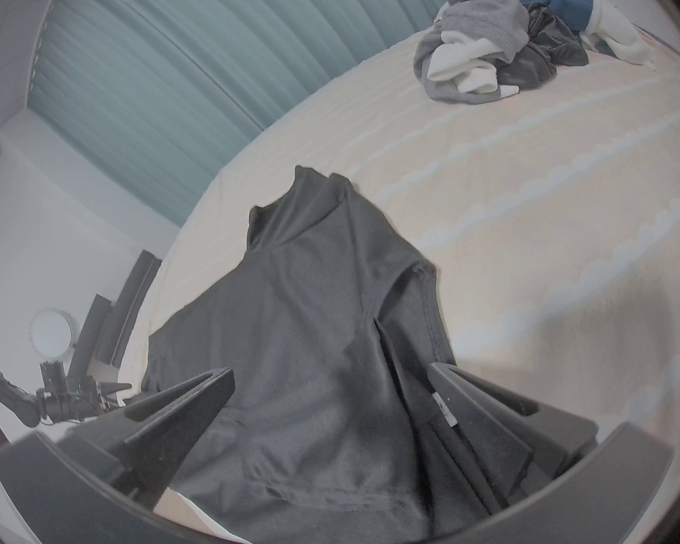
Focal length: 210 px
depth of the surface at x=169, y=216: 1.929 metres.
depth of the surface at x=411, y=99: 0.278 metres.
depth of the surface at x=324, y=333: 0.161 metres.
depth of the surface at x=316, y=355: 0.155 metres.
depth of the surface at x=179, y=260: 0.612 metres.
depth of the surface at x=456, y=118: 0.200 metres.
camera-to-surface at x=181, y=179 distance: 1.542 metres.
